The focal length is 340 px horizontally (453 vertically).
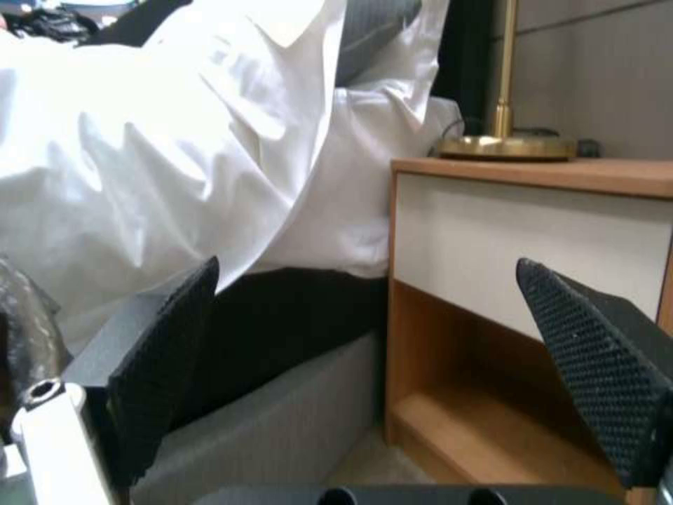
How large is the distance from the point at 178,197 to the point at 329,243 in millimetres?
263

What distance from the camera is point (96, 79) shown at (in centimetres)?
34.0

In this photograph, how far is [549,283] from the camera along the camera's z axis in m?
0.108

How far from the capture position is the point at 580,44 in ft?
2.712

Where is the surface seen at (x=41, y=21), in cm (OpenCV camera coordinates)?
(-68.8, -40.2, 78.8)

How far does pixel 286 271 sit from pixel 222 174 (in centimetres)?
18.6

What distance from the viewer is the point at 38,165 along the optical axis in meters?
0.299

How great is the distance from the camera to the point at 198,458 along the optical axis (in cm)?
46.3

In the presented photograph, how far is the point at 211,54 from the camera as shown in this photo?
389 millimetres

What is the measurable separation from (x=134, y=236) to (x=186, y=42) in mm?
180

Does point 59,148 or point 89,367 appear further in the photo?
point 59,148

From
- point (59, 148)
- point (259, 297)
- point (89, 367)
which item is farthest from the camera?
point (259, 297)

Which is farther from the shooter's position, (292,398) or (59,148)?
(292,398)

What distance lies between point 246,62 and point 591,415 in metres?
0.398

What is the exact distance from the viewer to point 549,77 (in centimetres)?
88.4

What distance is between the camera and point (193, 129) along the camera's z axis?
37.1cm

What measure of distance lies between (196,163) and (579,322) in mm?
366

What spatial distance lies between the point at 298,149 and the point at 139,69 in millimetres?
183

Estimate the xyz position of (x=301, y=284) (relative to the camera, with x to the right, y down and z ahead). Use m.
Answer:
(-0.059, 0.040, 0.567)

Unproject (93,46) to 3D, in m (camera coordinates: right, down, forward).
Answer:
(-0.264, -0.167, 0.366)

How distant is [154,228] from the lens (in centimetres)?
36.2

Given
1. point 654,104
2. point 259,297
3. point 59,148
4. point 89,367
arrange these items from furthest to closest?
point 654,104, point 259,297, point 59,148, point 89,367

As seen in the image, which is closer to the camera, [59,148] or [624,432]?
[624,432]
